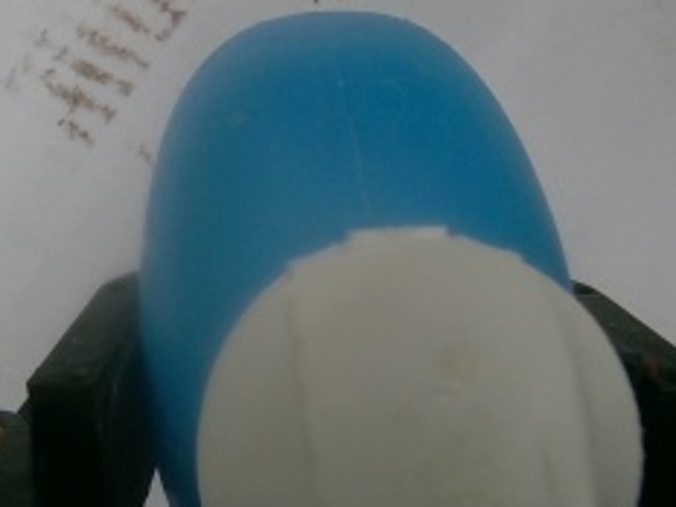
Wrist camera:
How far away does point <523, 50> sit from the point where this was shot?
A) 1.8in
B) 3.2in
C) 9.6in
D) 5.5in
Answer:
C
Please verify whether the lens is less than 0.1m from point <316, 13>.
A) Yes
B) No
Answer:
B
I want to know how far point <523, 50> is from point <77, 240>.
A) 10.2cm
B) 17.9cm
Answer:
B
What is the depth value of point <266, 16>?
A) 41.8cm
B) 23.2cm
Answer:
B
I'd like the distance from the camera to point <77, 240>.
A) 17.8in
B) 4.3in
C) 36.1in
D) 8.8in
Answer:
D
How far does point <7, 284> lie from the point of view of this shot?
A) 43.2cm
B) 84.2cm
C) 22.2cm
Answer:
C
